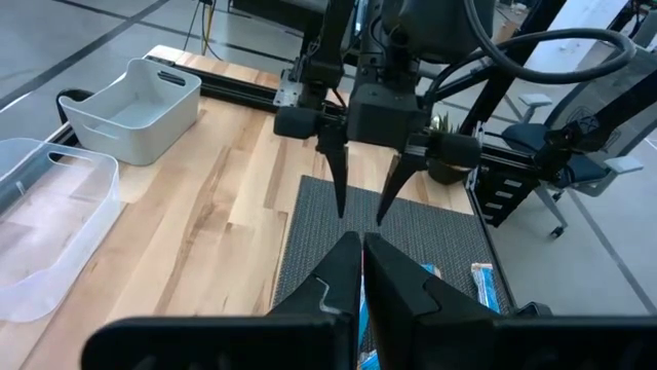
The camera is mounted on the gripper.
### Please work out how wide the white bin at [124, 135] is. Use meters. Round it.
around 0.22 m

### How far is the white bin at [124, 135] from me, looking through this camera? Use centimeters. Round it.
around 49 cm

